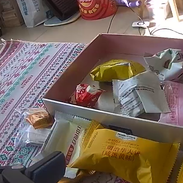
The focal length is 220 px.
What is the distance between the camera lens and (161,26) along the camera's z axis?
1.166 metres

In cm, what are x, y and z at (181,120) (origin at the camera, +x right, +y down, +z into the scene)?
(10.8, 3.5, 25.4)

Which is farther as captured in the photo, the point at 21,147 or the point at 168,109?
the point at 21,147

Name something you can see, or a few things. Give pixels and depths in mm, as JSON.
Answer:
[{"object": "flat pale pink packet", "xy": [175, 107], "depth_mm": 271}, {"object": "crumpled yellow foil bag", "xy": [115, 71], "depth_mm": 353}, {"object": "white printed sachet", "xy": [138, 93], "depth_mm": 281}]

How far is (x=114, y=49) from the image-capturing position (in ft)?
1.469

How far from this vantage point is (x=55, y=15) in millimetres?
1612

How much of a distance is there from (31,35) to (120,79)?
4.316 ft

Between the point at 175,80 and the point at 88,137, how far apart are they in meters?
0.150

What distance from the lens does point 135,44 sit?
41.9 cm

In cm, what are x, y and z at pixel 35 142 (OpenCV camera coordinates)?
(-8.3, 7.2, 31.3)

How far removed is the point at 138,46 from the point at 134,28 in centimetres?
84.8

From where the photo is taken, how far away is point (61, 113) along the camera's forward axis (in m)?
0.312

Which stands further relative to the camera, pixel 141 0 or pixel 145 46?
pixel 141 0

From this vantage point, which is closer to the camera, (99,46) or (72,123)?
(72,123)

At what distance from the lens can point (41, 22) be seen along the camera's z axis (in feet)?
5.313

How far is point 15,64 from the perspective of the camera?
1.751 feet

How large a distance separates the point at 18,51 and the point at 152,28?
0.830 m

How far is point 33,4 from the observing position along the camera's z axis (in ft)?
4.933
